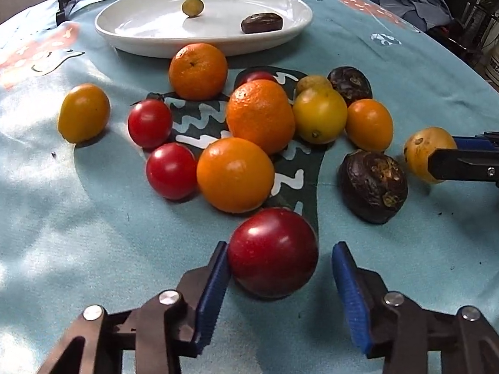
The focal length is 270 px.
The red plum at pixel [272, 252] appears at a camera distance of 10 cm.
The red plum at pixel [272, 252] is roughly 4 cm across.
